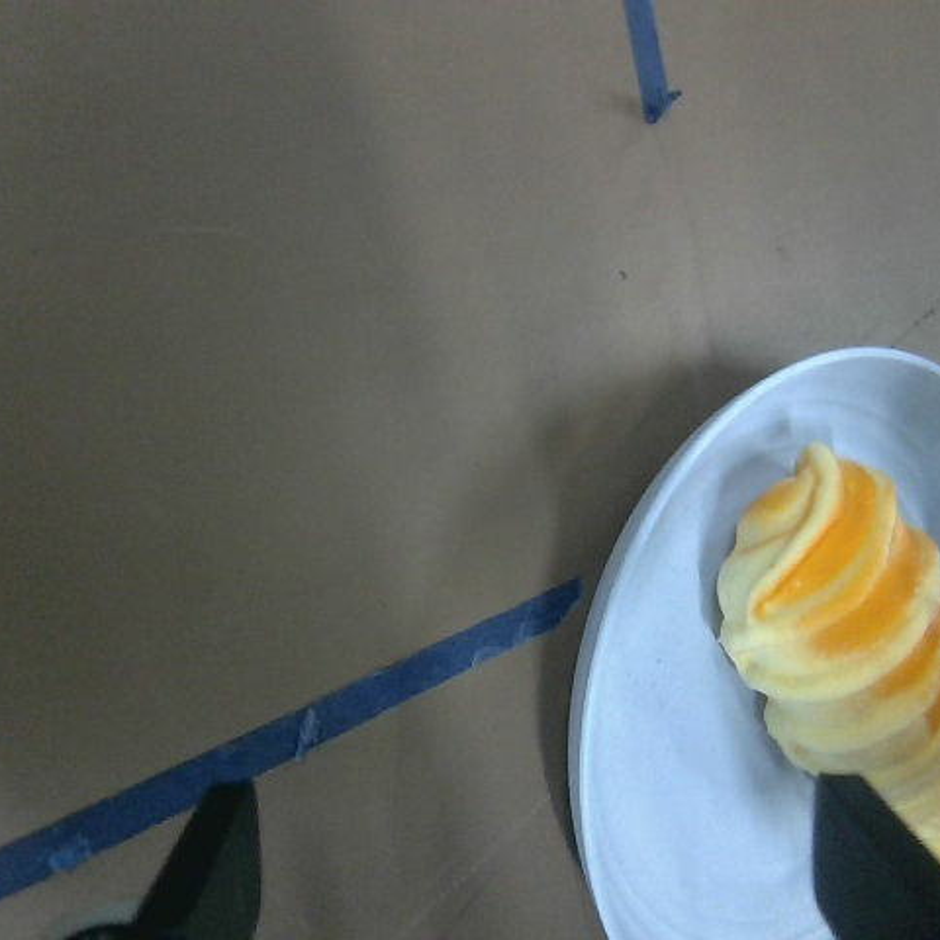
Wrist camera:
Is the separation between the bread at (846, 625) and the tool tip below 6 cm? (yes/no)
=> No.
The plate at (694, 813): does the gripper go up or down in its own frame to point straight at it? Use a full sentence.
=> In the end effector's frame, the vertical direction toward the plate at (694, 813) is down.
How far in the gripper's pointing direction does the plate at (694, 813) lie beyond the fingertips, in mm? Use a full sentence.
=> The gripper's remaining advance to be level with the plate at (694, 813) is 93 mm.
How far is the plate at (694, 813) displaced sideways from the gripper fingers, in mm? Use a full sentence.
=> Seen from the wrist camera, the plate at (694, 813) is offset from the fingertips by 54 mm to the right.
